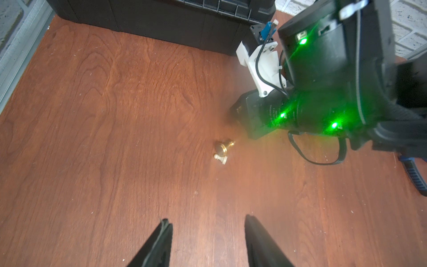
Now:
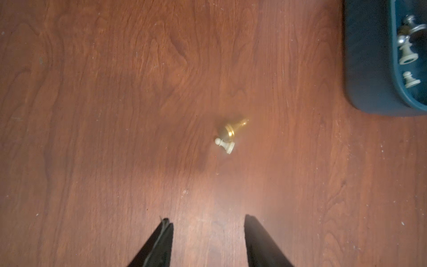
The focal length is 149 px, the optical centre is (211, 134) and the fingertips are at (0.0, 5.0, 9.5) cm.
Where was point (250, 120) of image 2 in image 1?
[236, 142]
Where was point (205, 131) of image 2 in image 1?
[207, 150]
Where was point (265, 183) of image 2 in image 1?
[250, 185]
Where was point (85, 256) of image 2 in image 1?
[124, 245]
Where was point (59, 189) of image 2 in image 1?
[108, 193]
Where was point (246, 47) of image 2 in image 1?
[229, 98]
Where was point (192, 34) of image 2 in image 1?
[195, 91]
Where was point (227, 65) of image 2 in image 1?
[218, 108]
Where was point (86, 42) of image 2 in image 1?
[130, 98]
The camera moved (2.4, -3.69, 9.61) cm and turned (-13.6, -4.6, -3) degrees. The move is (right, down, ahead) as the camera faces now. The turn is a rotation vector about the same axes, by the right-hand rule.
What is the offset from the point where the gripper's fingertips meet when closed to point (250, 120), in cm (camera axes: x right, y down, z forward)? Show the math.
Same point in image 1: (236, 142)
Lens distortion: small, but non-square pixels can throw off triangulation
Estimated depth ~ 21.0 cm
Right of the camera = (x - centre x) * depth / focal length = (250 - 211) * 21.0 / 149 = 5.5 cm
Down from the camera = (y - centre y) * depth / focal length = (120 - 134) * 21.0 / 149 = -2.0 cm
From the fingertips = (right, down, depth) - fingertips = (5.5, -2.0, 21.0) - (0.0, 5.0, 9.5) = (5.5, -7.0, 11.5) cm
Is that point where the fingertips would close? no
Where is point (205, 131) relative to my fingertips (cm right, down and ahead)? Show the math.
Same point in image 1: (207, 150)
Lens distortion: small, but non-square pixels can throw off triangulation
Estimated depth ~ 19.8 cm
Right of the camera = (x - centre x) * depth / focal length = (205 - 211) * 19.8 / 149 = -0.8 cm
Down from the camera = (y - centre y) * depth / focal length = (131 - 134) * 19.8 / 149 = -0.4 cm
From the fingertips = (right, down, depth) - fingertips = (-0.8, -0.4, 19.8) - (0.0, 5.0, 9.5) = (-0.8, -5.4, 10.3) cm
Is that point where the fingertips would close? no
